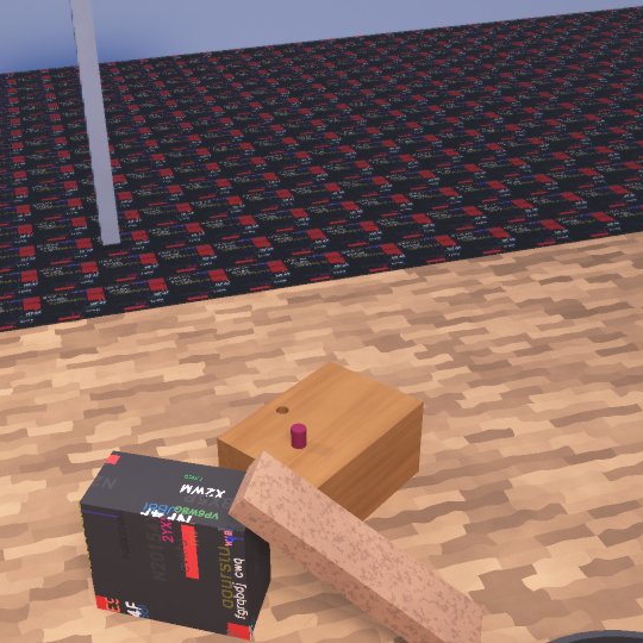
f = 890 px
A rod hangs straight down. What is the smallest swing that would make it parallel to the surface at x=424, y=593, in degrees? 54°
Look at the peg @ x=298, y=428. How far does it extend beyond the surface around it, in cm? 1.3 centimeters
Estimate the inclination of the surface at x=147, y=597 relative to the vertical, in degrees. 0°
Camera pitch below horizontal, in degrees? 30°
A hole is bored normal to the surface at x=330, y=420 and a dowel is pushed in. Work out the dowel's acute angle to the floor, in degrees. 90°
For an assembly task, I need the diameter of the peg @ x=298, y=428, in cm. 1.0 centimeters
